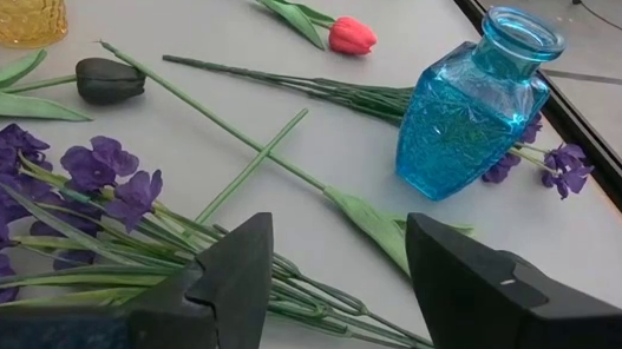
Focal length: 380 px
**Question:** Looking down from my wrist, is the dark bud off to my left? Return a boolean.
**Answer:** true

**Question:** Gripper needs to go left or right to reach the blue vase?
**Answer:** right

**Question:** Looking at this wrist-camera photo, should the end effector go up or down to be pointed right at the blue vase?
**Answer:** up

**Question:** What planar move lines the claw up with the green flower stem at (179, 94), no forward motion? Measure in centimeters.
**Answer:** left by 10.4 / up by 0.3

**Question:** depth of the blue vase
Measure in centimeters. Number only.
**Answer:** 21.2

